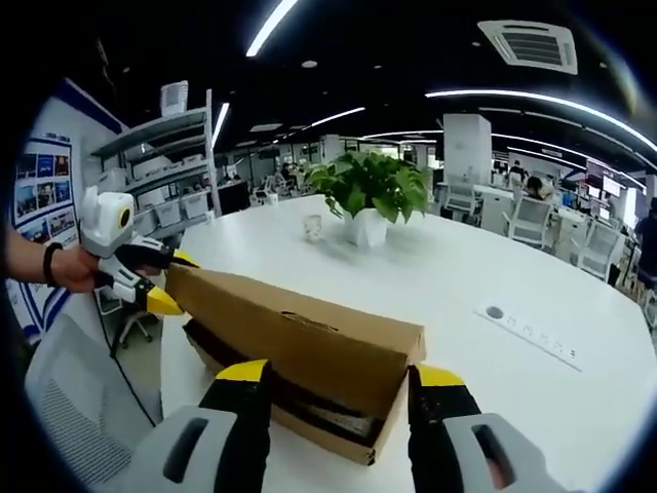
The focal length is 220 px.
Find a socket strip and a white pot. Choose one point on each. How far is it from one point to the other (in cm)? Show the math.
Socket strip: at (516, 324), depth ≈ 31.3 cm
White pot: at (365, 230), depth ≈ 66.5 cm
Difference in the image plane ≈ 35.0 cm
Depth difference = 66.5 - 31.3 = 35.2 cm
Total distance = √(difference in the image plane² + depth difference²) = √(35.0² + 35.2²) = 49.6 cm
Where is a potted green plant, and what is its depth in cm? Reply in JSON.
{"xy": [375, 189], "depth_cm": 58.3}
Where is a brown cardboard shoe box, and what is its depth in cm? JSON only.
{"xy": [345, 356], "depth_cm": 10.4}
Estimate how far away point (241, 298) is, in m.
0.146
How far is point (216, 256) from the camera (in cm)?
69.9
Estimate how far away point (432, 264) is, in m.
0.562
